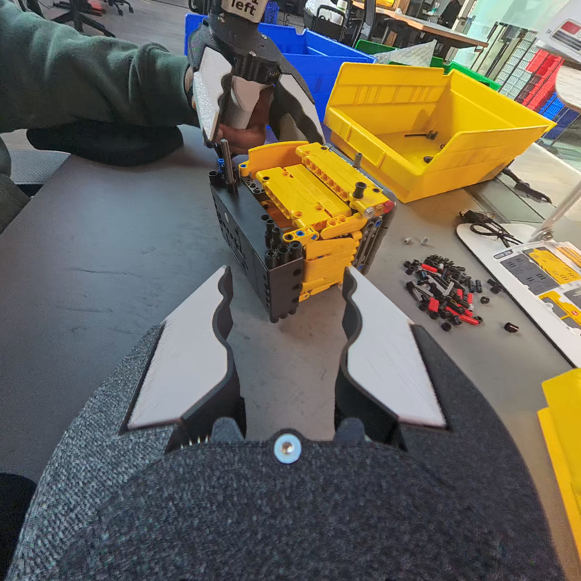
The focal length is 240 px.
Query: What depth would a depth sensor at the camera report for pixel (31,4)?
Result: 2279 millimeters
Query: Estimate the real-world distance between pixel (482,204) and pixel (31,4).
Result: 4171 millimeters
Query: Give me the difference in range between pixel (496,296) and pixel (467,359), the first being farther.
Result: 57 millimeters
Query: Camera distance of pixel (224,118)?
Result: 271 millimeters
Query: How far off is pixel (325,204) from whoever took this picture?
Result: 164 millimeters
